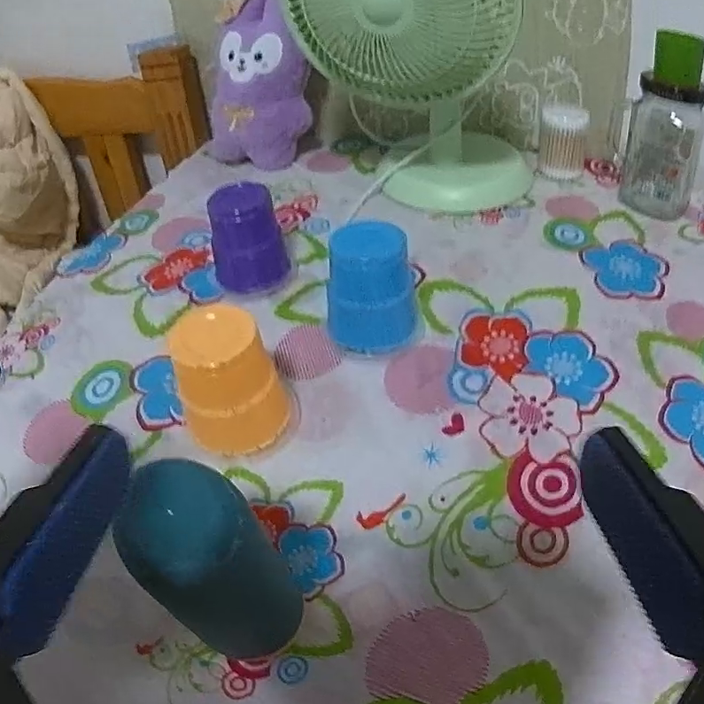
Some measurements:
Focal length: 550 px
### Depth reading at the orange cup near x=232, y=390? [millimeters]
293 mm

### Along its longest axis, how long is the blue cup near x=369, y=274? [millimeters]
91 mm

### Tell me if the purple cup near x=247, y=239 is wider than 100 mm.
no

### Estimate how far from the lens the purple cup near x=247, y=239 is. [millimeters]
425 mm

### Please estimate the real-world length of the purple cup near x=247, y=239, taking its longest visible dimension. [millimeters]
92 mm

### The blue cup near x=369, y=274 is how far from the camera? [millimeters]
351 mm

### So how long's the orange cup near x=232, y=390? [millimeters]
94 mm

